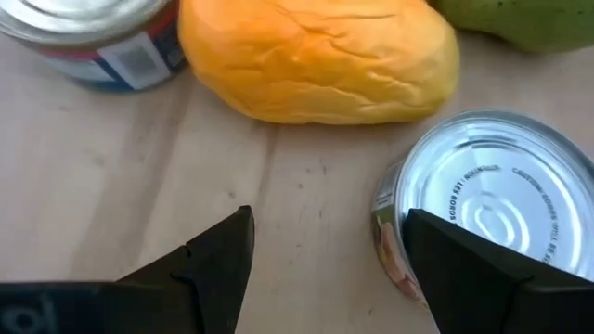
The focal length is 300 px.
Measured along the approach axis, the fingertips are short of the silver-lidded tin can seen at (494, 172) by 17 mm.
To bring the jaws onto the silver-lidded tin can seen at (494, 172) vertically in the wrist view, the gripper should travel 12 mm up.
To bring the tool in line with the silver-lidded tin can seen at (494, 172), nudge it right.
